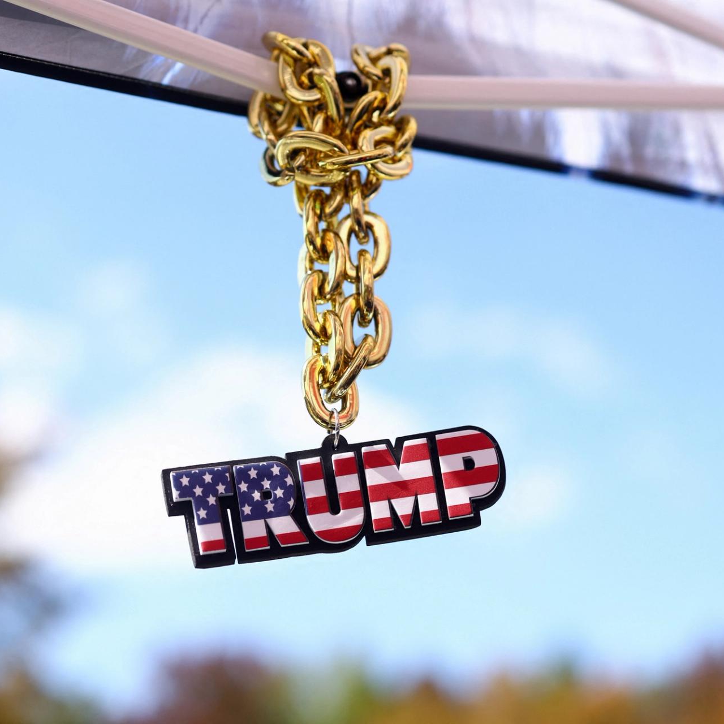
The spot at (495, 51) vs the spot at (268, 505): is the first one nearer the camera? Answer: no
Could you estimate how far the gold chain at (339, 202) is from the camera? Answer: 79.2 cm
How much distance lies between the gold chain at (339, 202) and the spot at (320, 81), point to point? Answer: 6.5 cm
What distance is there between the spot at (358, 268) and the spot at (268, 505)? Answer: 12.9 cm
